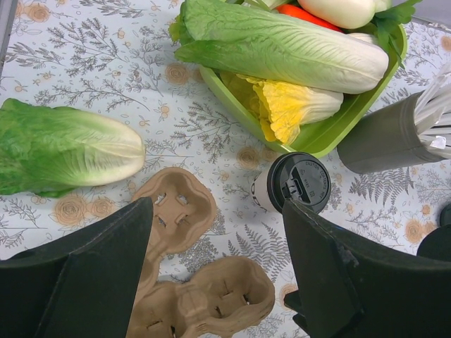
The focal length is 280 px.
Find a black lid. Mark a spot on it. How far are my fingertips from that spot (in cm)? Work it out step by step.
Where the fingertips would meet: pixel (217, 205), depth ~ 14.9 cm
Black lid: pixel (298, 177), depth ~ 35.4 cm
Forward = object depth - fingertip depth = 35.4 - 14.9 = 20.5 cm
Right of the fingertips ~ 10.2 cm
Down from the fingertips ~ -1.0 cm
Straight-line distance = sqrt(forward**2 + right**2 + down**2) = sqrt(20.5**2 + 10.2**2 + (-1.0)**2) = 22.9 cm
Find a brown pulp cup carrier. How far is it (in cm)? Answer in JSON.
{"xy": [227, 297], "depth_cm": 39.7}
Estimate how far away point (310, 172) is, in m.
0.359
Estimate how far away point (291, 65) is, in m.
0.355
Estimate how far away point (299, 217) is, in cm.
12.2
